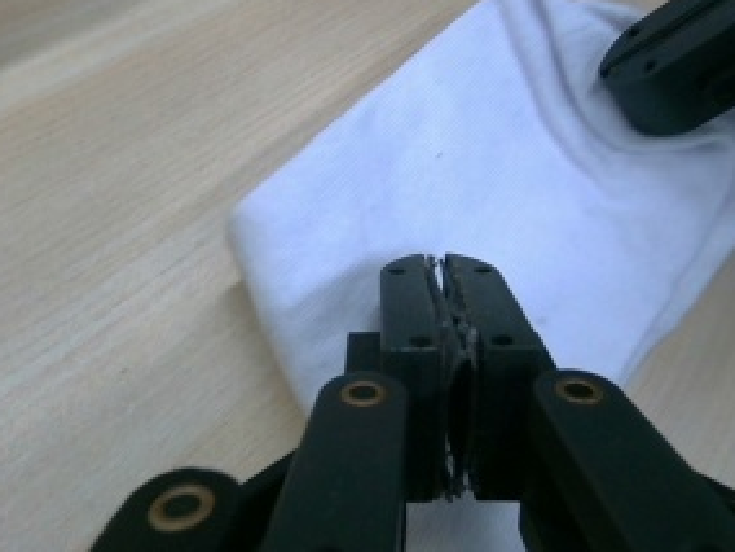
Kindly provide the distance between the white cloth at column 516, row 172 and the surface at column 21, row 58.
Roughly 120 mm.
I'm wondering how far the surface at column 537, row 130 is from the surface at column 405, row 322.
Roughly 92 mm.
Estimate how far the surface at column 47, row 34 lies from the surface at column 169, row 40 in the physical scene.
Roughly 27 mm.
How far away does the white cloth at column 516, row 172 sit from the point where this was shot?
Roughly 145 mm.
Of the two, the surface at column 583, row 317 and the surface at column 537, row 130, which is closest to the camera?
The surface at column 583, row 317.
